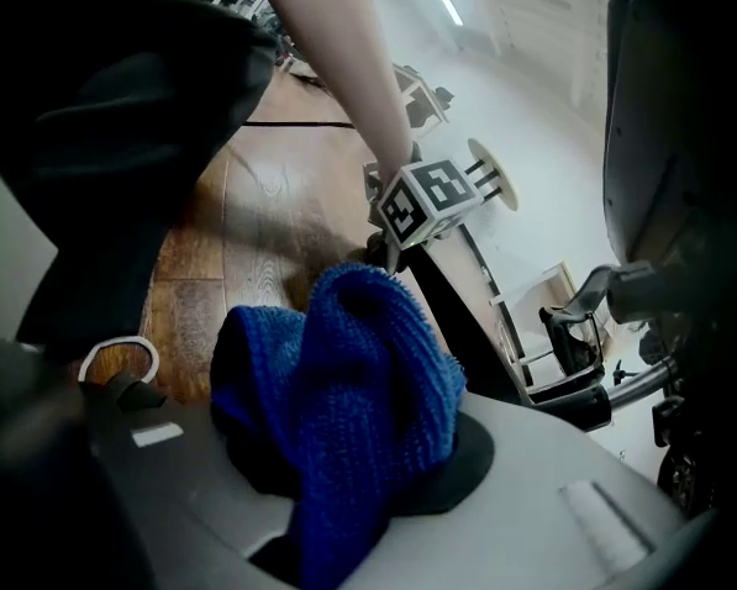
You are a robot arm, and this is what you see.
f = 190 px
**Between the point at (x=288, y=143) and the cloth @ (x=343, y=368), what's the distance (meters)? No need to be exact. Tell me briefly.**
About 0.5 m.

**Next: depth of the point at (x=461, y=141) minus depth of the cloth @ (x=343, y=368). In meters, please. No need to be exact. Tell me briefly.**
Roughly 2.0 m.

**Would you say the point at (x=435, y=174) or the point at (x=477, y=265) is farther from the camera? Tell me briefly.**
My answer is the point at (x=477, y=265).

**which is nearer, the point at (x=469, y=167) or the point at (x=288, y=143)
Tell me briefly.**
The nearer one is the point at (x=288, y=143).

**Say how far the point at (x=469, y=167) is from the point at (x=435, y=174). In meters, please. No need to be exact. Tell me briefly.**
I get 2.9 m.

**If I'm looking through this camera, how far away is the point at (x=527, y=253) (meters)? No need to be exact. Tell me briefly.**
The point at (x=527, y=253) sits about 1.9 m away.

